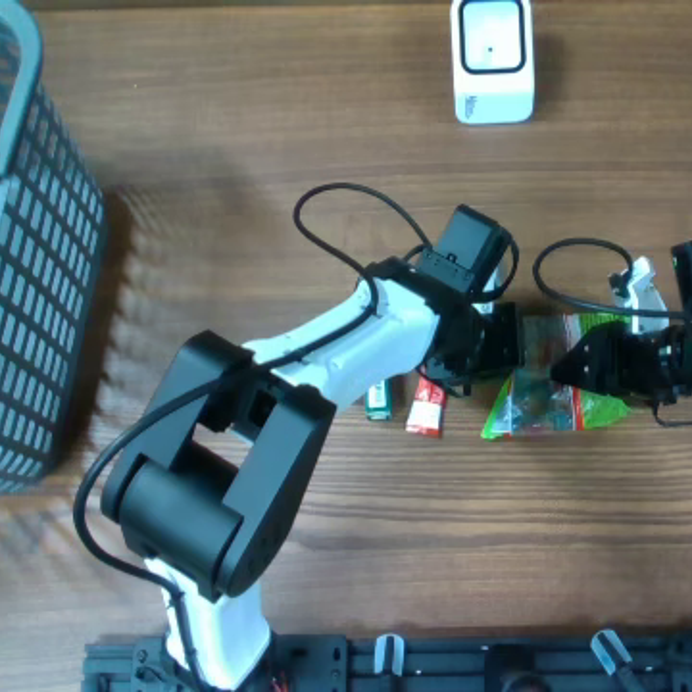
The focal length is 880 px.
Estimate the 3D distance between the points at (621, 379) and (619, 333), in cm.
4.3
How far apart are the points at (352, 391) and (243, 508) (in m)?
0.120
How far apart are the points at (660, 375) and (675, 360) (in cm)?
2.4
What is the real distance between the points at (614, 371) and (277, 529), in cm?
39.6
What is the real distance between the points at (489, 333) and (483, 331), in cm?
1.3
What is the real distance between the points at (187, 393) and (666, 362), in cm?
45.6
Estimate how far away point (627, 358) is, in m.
0.812
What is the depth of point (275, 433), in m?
0.471
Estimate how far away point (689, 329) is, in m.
0.789
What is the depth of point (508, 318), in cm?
82.7
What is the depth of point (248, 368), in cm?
50.0
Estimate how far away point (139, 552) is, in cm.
51.5
